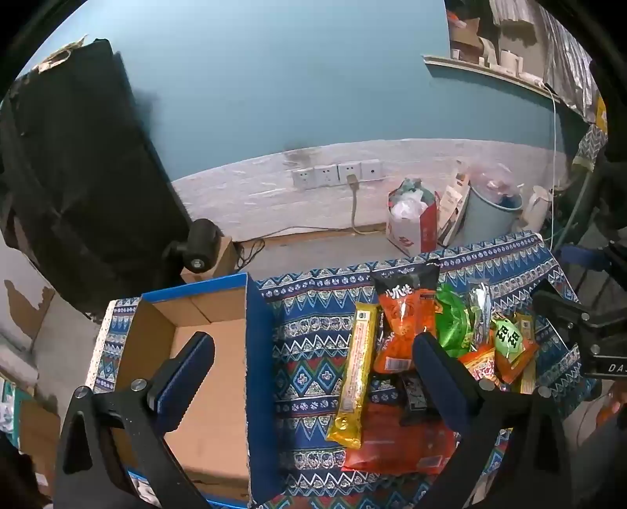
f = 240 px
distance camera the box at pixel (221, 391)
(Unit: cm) roughly 32.6cm
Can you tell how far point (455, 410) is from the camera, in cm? roughly 6.0cm
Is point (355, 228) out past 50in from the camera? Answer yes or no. no
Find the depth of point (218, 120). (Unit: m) roughly 0.674m
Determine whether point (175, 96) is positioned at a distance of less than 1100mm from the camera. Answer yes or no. yes
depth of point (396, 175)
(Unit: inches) roughly 32.9in
